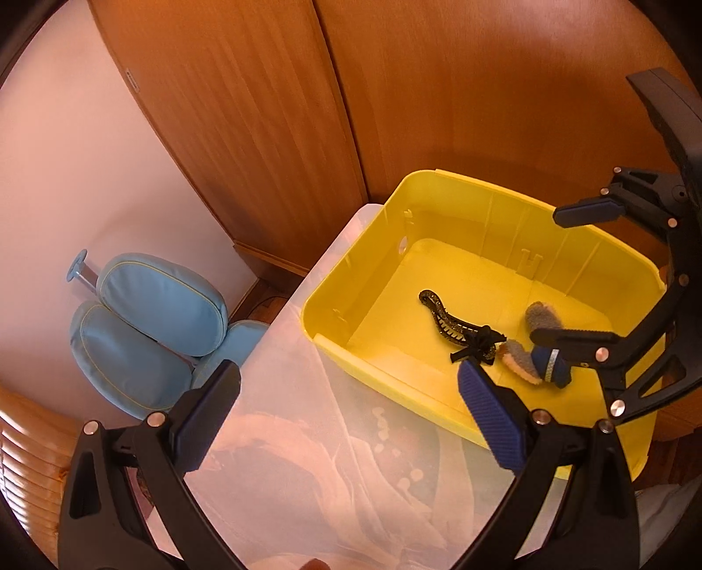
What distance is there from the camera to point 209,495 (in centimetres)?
24.1

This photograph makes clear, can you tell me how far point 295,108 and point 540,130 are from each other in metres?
0.353

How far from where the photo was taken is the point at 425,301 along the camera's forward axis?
315 mm

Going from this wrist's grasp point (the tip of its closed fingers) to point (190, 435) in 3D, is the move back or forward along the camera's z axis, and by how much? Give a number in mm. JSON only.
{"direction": "back", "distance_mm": 66}

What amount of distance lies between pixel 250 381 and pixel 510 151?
1.480 ft

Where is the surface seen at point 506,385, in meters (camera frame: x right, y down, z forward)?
(0.172, 0.107, 0.242)

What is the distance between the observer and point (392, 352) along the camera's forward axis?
0.983 ft

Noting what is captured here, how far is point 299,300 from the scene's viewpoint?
0.374 metres

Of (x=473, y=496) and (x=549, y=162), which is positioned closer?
(x=473, y=496)

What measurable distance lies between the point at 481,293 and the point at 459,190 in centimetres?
12.9

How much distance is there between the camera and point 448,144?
1.025ft

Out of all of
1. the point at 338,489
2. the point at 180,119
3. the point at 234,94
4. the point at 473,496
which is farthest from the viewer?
the point at 180,119

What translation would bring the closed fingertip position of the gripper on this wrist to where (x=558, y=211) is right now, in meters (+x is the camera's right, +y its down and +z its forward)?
(0.154, -0.090, 0.016)

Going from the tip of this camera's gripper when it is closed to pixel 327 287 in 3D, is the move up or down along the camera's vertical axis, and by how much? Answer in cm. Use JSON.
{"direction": "up", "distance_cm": 3.5}

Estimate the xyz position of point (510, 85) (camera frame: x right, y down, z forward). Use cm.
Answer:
(18.0, -22.4, 19.3)

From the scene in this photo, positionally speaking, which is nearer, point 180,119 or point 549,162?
point 549,162

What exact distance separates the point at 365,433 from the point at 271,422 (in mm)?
114

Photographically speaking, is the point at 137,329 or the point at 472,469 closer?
the point at 472,469

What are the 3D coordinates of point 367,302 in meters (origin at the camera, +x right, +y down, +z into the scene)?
(0.023, 0.018, 0.323)

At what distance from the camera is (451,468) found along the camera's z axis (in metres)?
0.217

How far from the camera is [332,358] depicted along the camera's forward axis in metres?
0.204

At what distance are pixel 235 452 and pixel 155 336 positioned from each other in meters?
0.466

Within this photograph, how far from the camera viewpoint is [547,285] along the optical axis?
28.8cm

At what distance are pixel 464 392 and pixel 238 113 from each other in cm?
56.4

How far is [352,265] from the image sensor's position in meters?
0.256

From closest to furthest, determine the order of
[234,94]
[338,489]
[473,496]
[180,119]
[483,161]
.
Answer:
[473,496], [338,489], [483,161], [234,94], [180,119]

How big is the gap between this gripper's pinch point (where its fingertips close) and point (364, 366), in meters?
0.054
